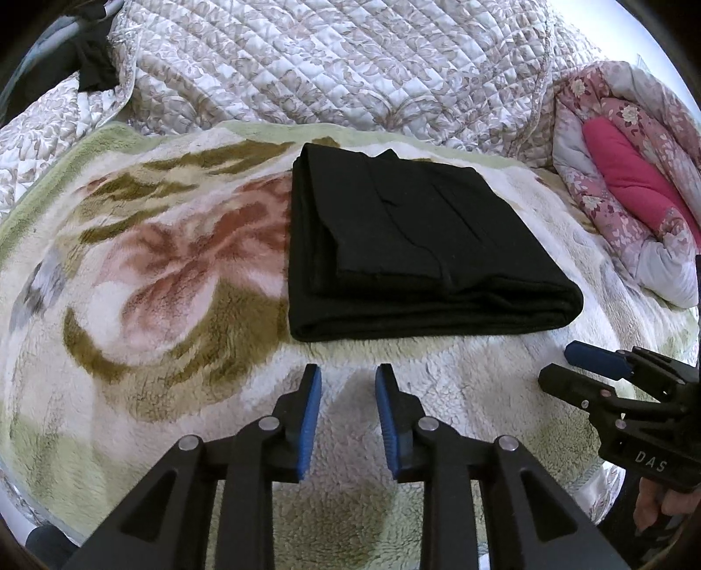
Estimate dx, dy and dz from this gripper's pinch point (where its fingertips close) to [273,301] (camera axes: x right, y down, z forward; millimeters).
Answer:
(-41, -34, 16)

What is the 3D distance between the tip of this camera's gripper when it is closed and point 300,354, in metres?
0.024

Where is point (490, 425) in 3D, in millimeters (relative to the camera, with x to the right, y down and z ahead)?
(75, 65, 115)

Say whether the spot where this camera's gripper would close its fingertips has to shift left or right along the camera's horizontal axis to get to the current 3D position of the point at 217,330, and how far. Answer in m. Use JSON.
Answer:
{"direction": "left", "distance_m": 0.070}

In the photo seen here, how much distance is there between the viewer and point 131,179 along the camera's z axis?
0.590 feet

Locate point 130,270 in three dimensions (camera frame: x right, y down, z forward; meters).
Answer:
(-0.165, -0.024, 0.156)

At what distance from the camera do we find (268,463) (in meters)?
0.064

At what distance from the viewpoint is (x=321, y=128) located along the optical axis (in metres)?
0.323

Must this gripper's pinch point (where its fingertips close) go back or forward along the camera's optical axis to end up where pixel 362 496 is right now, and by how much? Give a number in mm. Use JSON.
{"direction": "back", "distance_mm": 38}

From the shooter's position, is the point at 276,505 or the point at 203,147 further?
the point at 203,147

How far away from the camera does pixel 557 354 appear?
148 mm

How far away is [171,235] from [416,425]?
0.227 meters

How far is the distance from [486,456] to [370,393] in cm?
6.7

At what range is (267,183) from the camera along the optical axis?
223mm

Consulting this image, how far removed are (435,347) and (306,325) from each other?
0.230 feet

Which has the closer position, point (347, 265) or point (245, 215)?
point (347, 265)

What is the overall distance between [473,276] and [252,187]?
20.5 centimetres

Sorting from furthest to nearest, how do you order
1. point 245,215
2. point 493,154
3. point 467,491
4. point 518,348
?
point 493,154 → point 245,215 → point 518,348 → point 467,491

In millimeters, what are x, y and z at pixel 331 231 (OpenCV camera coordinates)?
(-7, -35, 130)

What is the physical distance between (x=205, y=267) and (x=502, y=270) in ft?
0.598

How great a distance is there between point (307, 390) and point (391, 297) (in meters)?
0.058

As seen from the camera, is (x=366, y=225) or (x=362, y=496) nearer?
(x=362, y=496)

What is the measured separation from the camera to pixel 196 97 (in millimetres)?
286

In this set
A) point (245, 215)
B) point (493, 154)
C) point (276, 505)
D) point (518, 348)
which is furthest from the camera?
point (493, 154)

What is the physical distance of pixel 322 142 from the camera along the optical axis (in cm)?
30.0

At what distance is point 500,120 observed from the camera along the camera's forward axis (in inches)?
14.28

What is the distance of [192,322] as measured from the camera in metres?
0.138
